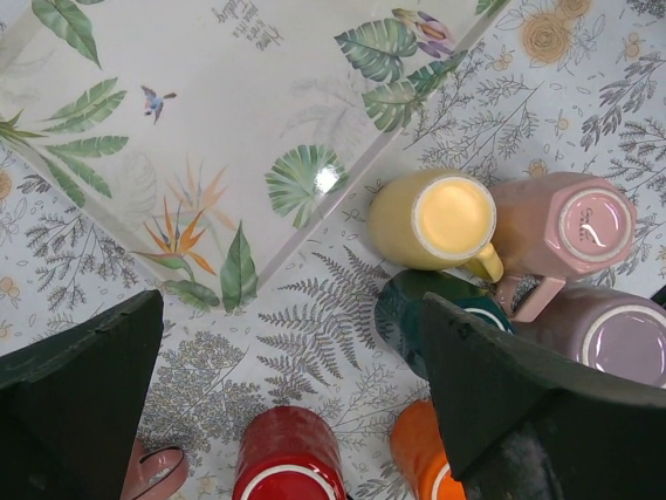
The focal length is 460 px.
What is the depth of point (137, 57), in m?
0.390
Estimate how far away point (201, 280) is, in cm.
39.7
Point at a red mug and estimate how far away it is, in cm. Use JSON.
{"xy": [289, 479], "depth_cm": 31.6}
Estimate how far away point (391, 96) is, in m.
0.394
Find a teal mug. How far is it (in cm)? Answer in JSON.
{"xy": [399, 306], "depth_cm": 33.9}
